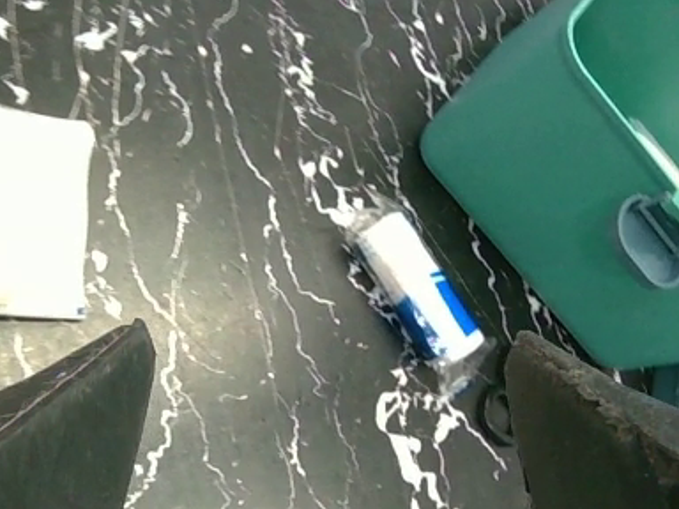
1. What's the distance from my viewpoint to point (15, 113) in m?
approx. 0.299 m
2. Would you say point (128, 372) or point (550, 43) is farther from the camera?
point (550, 43)
3. I need to know: is point (612, 463) over 0.05 m from the camera? (yes/no)
yes
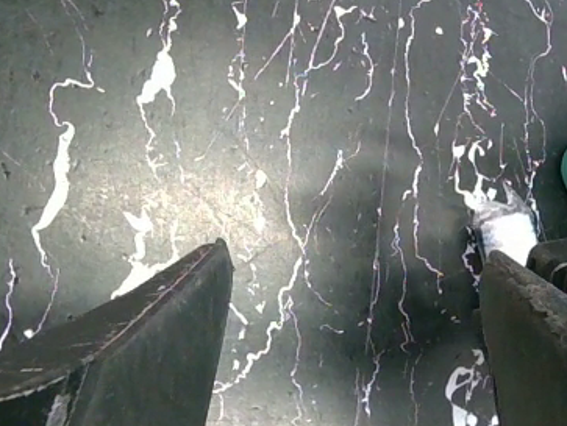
4. What's the distance from my viewpoint to point (341, 117) in m?
approx. 0.330 m
5. Would you say point (389, 178) or point (78, 289) is farther from the camera?
point (389, 178)
6. I need to know: is point (328, 131) over 0.67 m from the camera? (yes/no)
no
